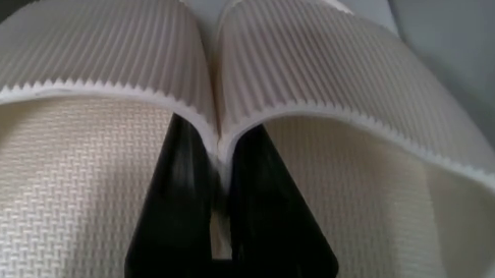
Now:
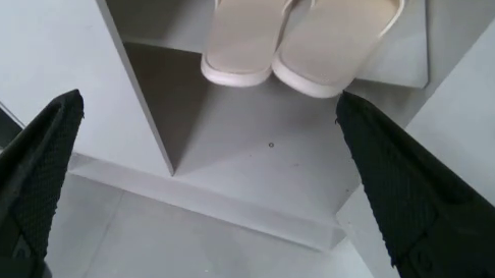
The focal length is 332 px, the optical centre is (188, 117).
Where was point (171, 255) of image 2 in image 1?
out of view
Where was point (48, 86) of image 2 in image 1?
out of view
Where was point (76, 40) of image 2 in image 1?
out of view
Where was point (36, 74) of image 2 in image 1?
out of view
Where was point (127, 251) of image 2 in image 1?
out of view
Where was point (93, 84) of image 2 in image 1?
out of view
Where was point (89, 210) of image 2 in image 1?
out of view
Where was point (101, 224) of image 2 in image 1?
out of view
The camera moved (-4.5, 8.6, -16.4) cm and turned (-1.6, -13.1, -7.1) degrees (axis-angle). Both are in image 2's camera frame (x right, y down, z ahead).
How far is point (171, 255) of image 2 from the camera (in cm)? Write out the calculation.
Same point in image 1: out of view, so can't triangulate
Depth: about 65.1 cm
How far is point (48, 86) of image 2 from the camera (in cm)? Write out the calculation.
Same point in image 1: out of view, so can't triangulate
Depth: about 38.9 cm
